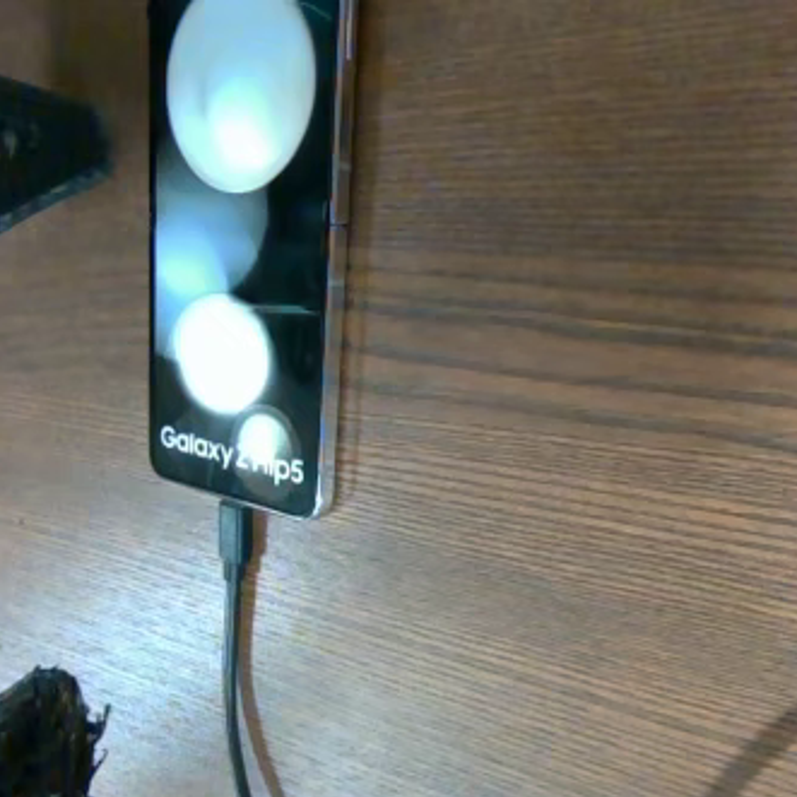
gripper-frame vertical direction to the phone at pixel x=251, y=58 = up
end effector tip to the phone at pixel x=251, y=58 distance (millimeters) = 189
